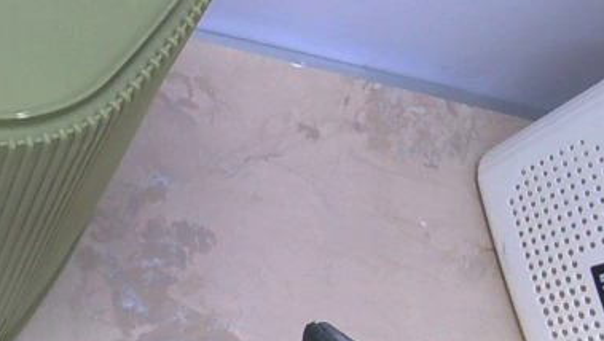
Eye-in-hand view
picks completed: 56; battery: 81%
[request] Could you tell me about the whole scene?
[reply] A ribbed green container stands on the left and a white object full of small round holes is on the right, with a worn, patchy pinkish surface between them. A pale bluish-purple wall with a grey strip along its base runs across the back. A small dark tip pokes in at the bottom edge.
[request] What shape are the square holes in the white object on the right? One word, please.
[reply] Round
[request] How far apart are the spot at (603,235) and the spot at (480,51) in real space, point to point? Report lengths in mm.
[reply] About 224 millimeters apart.
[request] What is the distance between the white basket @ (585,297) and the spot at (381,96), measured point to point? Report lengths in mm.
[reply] My estimate is 253 millimeters.
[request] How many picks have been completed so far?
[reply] 56 picks
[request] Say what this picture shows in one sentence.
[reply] It shows a green ribbed container and a white perforated object on a scuffed pinkish surface beside a pale wall.
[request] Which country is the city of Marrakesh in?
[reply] Marrakesh is in Morocco.
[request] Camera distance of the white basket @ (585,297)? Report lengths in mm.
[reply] Its depth is about 606 millimeters.
